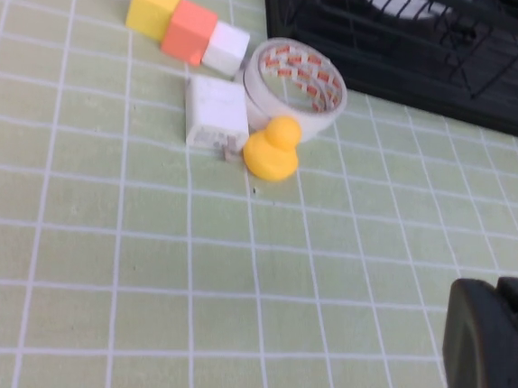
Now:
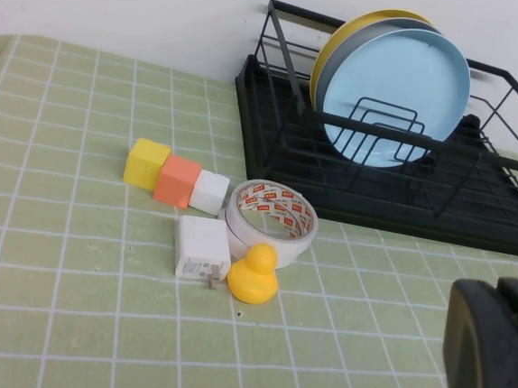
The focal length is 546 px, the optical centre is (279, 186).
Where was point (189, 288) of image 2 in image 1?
[200, 158]
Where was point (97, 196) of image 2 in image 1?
[96, 41]
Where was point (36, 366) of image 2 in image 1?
[31, 235]
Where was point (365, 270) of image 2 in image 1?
[389, 151]
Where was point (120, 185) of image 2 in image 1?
[122, 31]
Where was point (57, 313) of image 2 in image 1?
[53, 176]
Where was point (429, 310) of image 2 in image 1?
[451, 199]
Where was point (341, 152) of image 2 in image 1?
[379, 13]
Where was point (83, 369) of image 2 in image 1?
[84, 240]
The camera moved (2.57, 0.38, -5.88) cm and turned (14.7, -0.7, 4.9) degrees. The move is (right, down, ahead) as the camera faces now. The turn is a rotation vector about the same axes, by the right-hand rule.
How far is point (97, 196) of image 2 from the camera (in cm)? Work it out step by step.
Match in image 1: (96, 41)
Lens distortion: small
Corrected for the turn = (96, 41) rotated by (-14.7, 0.7, -4.9) degrees = (103, 200)
Parallax in x = 103 - 97 = 6 px, too small to triangulate
Estimated depth ≈ 52.6 cm
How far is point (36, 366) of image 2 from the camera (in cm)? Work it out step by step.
Match in image 1: (31, 235)
Lens distortion: small
Corrected for the turn = (31, 235) rotated by (-14.7, 0.7, -4.9) degrees = (35, 405)
Parallax in y = 405 - 366 = 39 px
Pixels from centre = 405 - 186 = 219 px
Depth = (focal length * move down - pixels from centre * move ahead) / parallax = (546 * 0.38 - 219 * (-5.88)) / 39 = (207.48 - (-1287.72)) / 39 = 1495.2 / 39 = 38.3 cm
